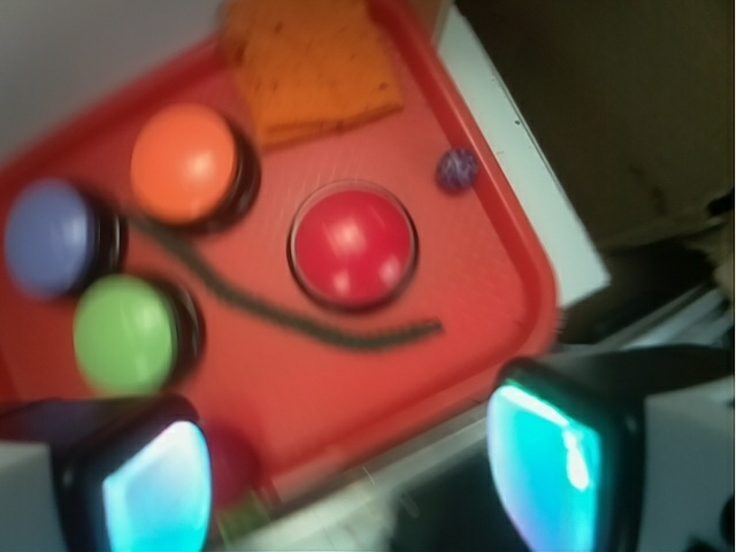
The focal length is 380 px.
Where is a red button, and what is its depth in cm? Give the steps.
Position in the image: (351, 245)
Opposite edges: (290, 247), (416, 247)
Apparent span = 416 − 290 = 126 px
Real span ≈ 8.1 cm
Depth = focal length × real span / apparent span = 380 × 8.1 / 126 = 24.4 cm
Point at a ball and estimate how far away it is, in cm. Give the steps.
Position in the image: (458, 171)
Opposite edges: (436, 171), (477, 171)
Apparent span = 477 − 436 = 41 px
Real span ≈ 2.6 cm
Depth = focal length × real span / apparent span = 380 × 2.6 / 41 = 24.1 cm
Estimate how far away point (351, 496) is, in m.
0.246
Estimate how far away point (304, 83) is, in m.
0.259
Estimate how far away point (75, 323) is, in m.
0.248
